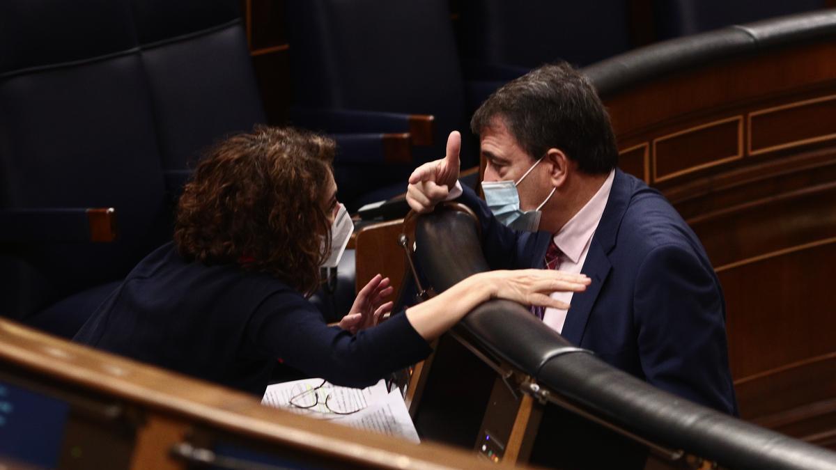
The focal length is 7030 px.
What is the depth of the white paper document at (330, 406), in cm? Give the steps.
Opposite edges: (261, 399), (419, 438)
Real span ≈ 27.7 cm
Apparent span = √((419 − 261)² + (438 − 399)²) = 163 px
Distance = focal length × real span ÷ apparent span = 7030 × 27.7 ÷ 163 = 1194.7 cm
